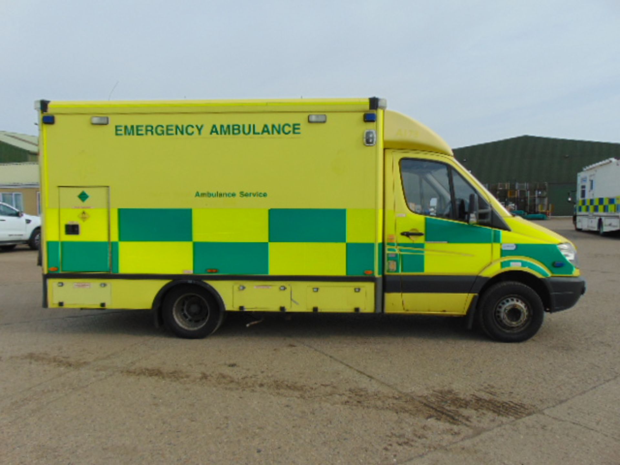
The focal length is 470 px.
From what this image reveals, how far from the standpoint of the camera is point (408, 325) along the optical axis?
6078 millimetres

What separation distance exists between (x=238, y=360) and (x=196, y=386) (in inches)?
28.4

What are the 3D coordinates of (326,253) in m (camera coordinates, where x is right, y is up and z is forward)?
(0.18, -0.23, 5.20)

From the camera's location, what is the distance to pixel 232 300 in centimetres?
532

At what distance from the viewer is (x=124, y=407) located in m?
3.72

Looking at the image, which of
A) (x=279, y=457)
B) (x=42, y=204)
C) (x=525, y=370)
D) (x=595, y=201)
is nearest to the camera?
(x=279, y=457)

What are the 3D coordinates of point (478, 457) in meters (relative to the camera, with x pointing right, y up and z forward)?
(1.08, -1.45, 3.02)

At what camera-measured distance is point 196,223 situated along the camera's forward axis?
5242 mm

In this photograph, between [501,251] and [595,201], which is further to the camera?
[595,201]

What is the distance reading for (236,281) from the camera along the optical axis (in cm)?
529

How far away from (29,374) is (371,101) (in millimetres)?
4325

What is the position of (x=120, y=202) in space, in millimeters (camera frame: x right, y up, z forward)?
(-2129, 332, 5266)

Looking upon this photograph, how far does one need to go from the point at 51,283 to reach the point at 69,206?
93 centimetres

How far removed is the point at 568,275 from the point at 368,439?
3.28m

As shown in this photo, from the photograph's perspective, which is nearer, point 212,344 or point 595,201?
point 212,344

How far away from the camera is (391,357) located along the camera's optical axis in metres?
4.89

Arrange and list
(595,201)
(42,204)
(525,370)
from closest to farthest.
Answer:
(525,370) → (42,204) → (595,201)

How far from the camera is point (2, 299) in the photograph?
7.77m

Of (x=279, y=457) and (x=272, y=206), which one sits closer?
(x=279, y=457)

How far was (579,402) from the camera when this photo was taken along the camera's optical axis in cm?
382

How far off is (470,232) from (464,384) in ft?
5.66

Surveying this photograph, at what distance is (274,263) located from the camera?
206 inches

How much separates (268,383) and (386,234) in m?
2.06
